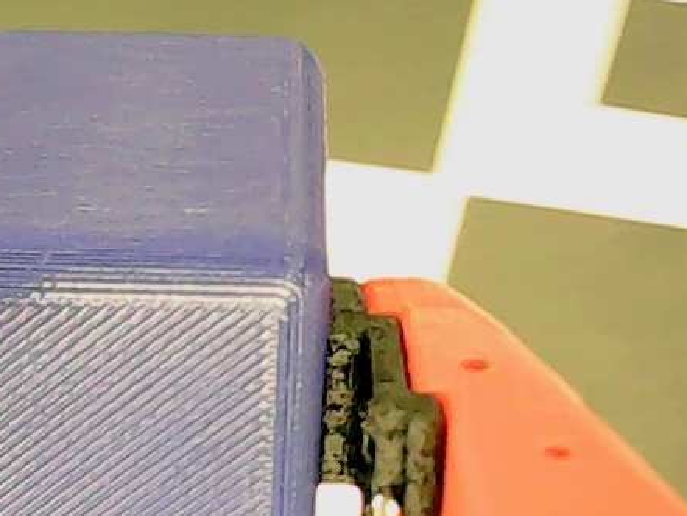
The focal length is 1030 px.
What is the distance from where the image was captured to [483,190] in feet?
0.967

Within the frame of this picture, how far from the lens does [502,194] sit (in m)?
0.295

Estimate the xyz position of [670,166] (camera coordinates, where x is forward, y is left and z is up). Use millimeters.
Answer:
(295, -95, 27)

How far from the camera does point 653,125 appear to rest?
0.290m

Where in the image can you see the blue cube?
[105, 300]

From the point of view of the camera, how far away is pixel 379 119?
28.7cm

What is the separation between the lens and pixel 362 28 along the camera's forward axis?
0.278m

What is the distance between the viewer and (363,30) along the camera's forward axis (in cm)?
27.8

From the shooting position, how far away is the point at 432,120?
0.943ft

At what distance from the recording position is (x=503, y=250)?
30.1 centimetres

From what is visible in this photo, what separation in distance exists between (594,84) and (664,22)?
26mm

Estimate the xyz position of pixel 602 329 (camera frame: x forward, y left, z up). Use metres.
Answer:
(0.311, -0.079, -0.022)

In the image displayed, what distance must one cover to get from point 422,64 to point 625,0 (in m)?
0.058
